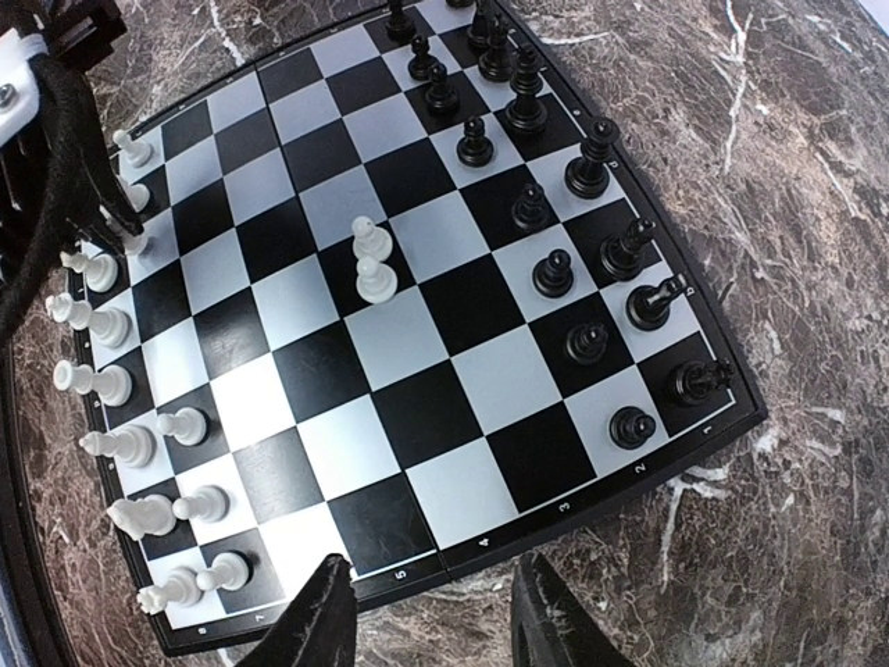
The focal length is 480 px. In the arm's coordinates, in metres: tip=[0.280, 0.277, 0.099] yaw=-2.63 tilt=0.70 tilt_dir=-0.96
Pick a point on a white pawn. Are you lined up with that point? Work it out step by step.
White pawn: at (186, 424)
Spot straight below the gripper: (451, 526)
Gap right in the image ≈ -0.106 m
Gap up in the image ≈ 0.036 m
Image right, in the arm's axes = (cos(yaw), sin(yaw)) = (cos(-2.63), sin(-2.63)) = (-0.872, -0.490)
Image up, in the arm's axes = (-sin(yaw), cos(yaw)) = (0.490, -0.872)
Move = gap right × image right + gap up × image up = -0.106 × (-0.872, -0.490) + 0.036 × (0.490, -0.872) = (0.110, 0.021) m
New position = tip + move = (0.280, 0.277) + (0.110, 0.021) = (0.390, 0.298) m
Distance to move = √(0.110² + 0.021²) = 0.112 m
Lined up (within 0.02 m)? 0.112 ≥ 0.02, so no
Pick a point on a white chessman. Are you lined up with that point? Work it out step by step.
White chessman: at (113, 382)
Spot straight below the gripper: (451, 526)
Gap right in the image ≈ -0.149 m
Gap up in the image ≈ 0.051 m
Image right, in the arm's axes = (cos(yaw), sin(yaw)) = (cos(-2.63), sin(-2.63)) = (-0.872, -0.490)
Image up, in the arm's axes = (-sin(yaw), cos(yaw)) = (0.490, -0.872)
Move = gap right × image right + gap up × image up = -0.149 × (-0.872, -0.490) + 0.051 × (0.490, -0.872) = (0.155, 0.029) m
New position = tip + move = (0.280, 0.277) + (0.155, 0.029) = (0.435, 0.306) m
Distance to move = √(0.155² + 0.029²) = 0.158 m
Lined up (within 0.02 m)? 0.158 ≥ 0.02, so no
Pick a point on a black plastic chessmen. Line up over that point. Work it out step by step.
Black plastic chessmen: at (588, 177)
Spot straight below the gripper: (451, 526)
Gap right in the image ≈ 0.057 m
Gap up in the image ≈ 0.132 m
Image right, in the arm's axes = (cos(yaw), sin(yaw)) = (cos(-2.63), sin(-2.63)) = (-0.872, -0.490)
Image up, in the arm's axes = (-sin(yaw), cos(yaw)) = (0.490, -0.872)
Move = gap right × image right + gap up × image up = 0.057 × (-0.872, -0.490) + 0.132 × (0.490, -0.872) = (0.015, -0.143) m
New position = tip + move = (0.280, 0.277) + (0.015, -0.143) = (0.295, 0.134) m
Distance to move = √(0.015² + (-0.143)²) = 0.144 m
Lined up before moving (within 0.02 m)? 0.144 ≥ 0.02, so no
